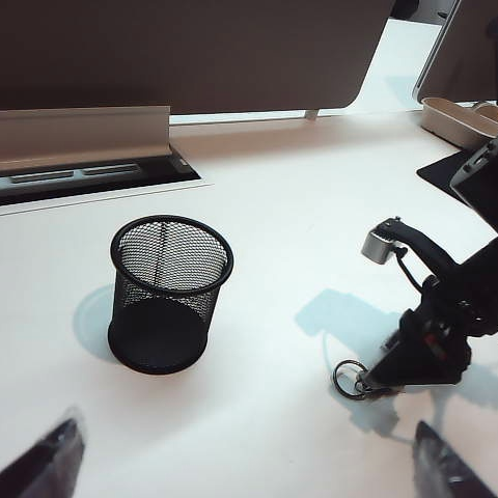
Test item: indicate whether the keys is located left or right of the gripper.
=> right
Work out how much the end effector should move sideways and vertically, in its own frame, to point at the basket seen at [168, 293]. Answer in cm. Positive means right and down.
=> -7.7, 10.4
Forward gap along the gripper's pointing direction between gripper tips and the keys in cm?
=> 25.8
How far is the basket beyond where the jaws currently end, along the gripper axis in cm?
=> 20.5
